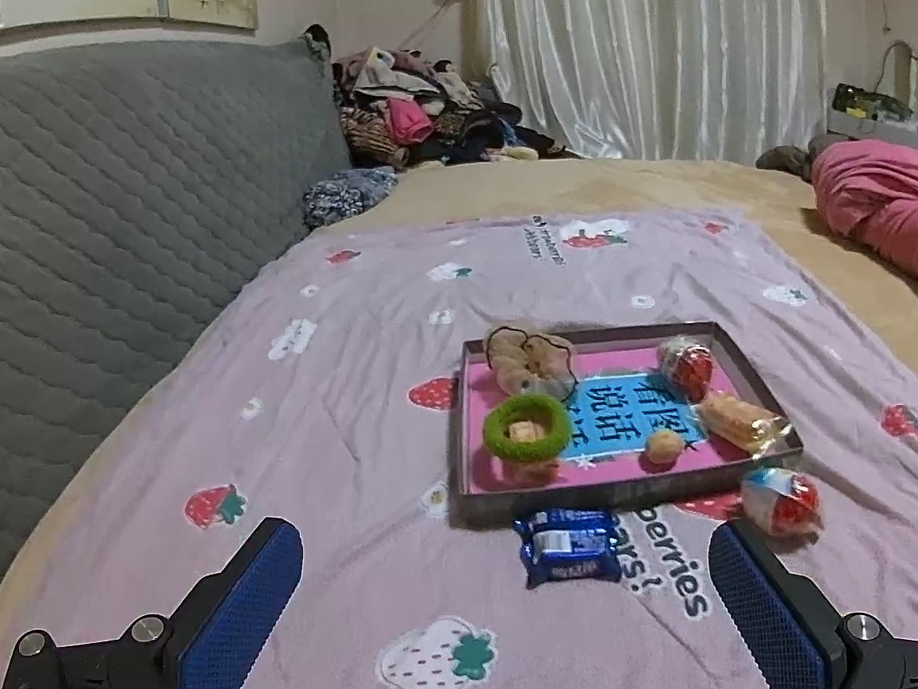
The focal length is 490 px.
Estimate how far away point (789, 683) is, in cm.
6.5
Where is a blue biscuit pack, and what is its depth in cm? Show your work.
Location: (563, 544)
Opposite edges: (521, 550), (616, 543)
Size in pixels = √((616 − 521)² + (550 − 543)²) = 95 px
True size ≈ 7.0 cm
Depth = focal length × true size ÷ size in pixels = 490 × 7.0 ÷ 95 = 36.1 cm
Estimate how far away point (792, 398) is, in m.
0.47
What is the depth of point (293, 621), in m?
0.29
